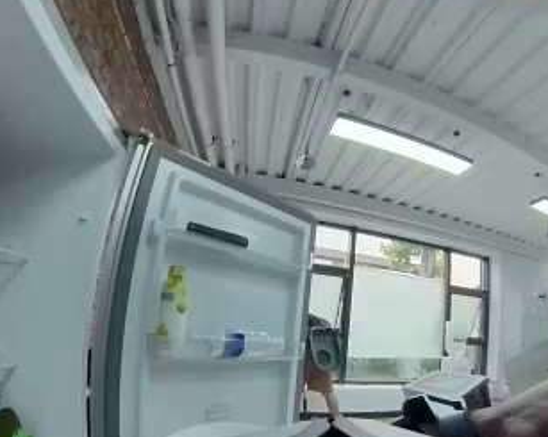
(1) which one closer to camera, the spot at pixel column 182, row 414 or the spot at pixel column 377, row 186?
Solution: The spot at pixel column 182, row 414.
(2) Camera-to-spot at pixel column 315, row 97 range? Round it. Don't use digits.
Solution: Two hundred eighteen centimetres.
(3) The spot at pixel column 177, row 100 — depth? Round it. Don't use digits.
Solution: One hundred eighty-nine centimetres.
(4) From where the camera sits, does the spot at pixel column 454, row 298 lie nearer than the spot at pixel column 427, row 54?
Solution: No.
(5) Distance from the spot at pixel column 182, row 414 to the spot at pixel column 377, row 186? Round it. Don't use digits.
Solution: Three hundred fifteen centimetres.
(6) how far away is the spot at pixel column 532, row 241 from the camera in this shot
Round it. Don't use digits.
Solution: Three hundred twenty-one centimetres.
